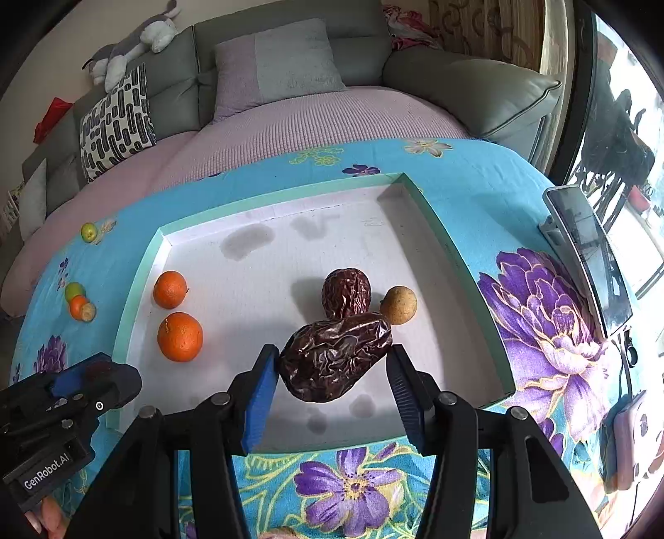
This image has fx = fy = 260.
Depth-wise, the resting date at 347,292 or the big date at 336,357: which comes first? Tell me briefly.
The big date, by the look of it.
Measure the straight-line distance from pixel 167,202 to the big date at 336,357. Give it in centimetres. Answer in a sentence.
It comes to 39.4 centimetres.
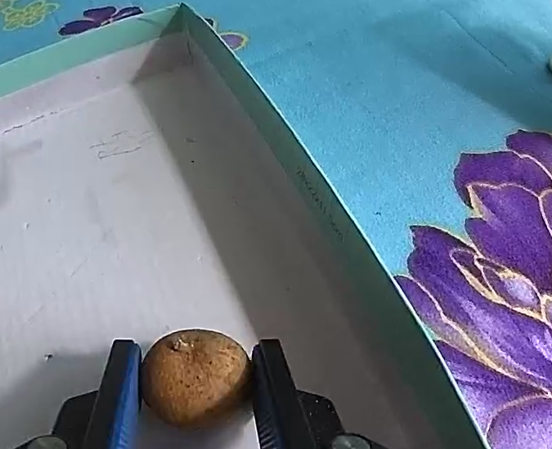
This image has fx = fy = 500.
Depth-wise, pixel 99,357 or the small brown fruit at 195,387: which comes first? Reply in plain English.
The small brown fruit at 195,387, by the look of it.
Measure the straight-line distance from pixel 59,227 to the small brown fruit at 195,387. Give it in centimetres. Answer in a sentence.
It comes to 8.8 centimetres.
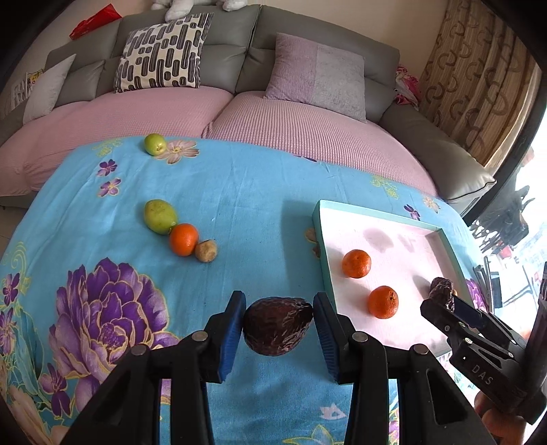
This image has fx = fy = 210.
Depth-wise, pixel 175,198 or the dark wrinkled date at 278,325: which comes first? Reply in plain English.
The dark wrinkled date at 278,325, by the look of it.
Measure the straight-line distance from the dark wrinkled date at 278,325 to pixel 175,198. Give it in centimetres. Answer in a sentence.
It comes to 23.8 centimetres.
